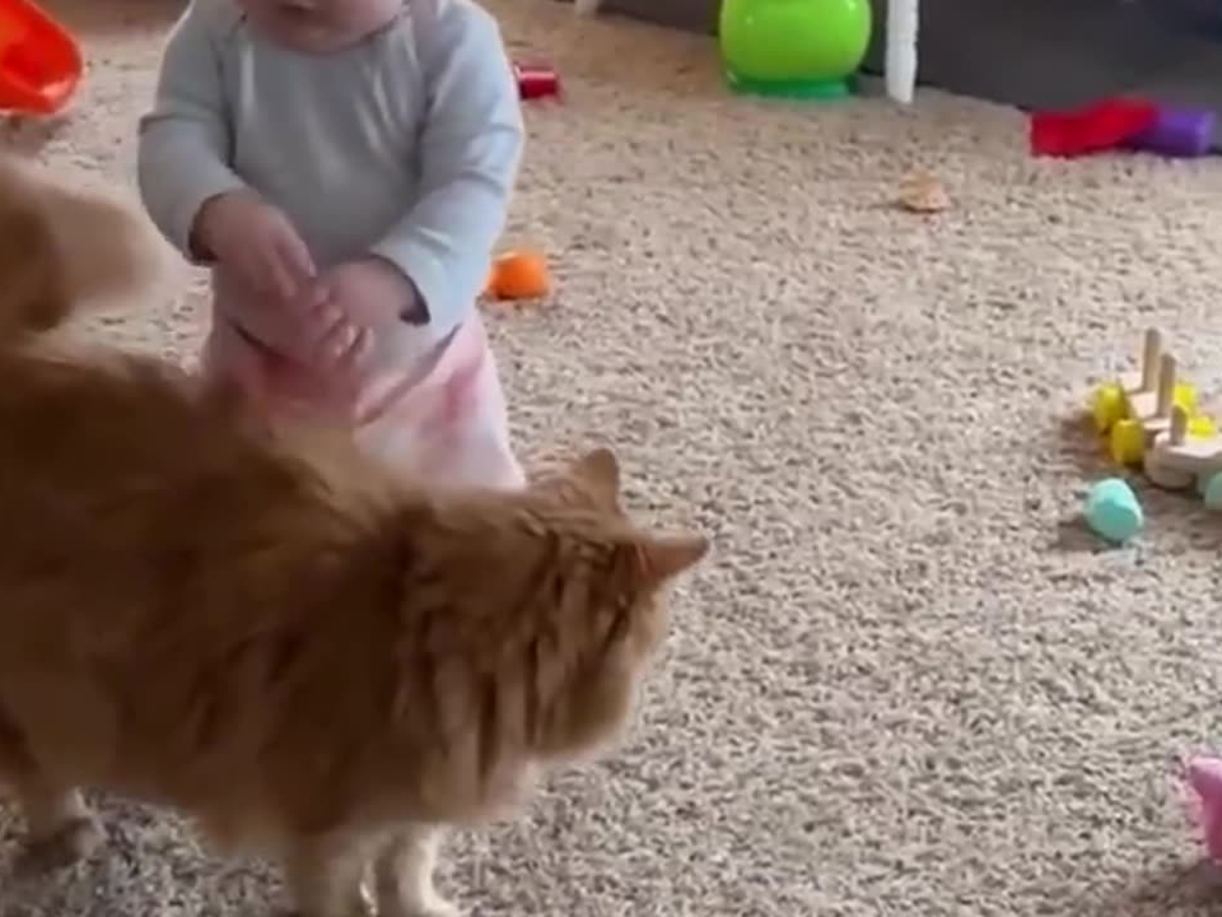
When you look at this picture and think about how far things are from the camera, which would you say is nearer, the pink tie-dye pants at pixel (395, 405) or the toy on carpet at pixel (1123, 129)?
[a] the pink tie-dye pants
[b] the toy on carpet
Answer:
[a]
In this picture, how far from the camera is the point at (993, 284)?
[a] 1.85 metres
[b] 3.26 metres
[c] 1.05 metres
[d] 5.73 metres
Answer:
[b]
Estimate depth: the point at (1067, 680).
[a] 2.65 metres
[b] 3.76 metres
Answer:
[a]
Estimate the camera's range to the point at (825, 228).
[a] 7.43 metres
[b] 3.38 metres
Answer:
[b]
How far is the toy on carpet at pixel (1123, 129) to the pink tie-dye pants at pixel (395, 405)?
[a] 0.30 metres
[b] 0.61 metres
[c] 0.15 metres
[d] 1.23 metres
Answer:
[d]
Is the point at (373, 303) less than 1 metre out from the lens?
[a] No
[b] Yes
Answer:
[a]
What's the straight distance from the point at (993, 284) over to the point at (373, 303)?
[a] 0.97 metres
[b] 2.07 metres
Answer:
[a]
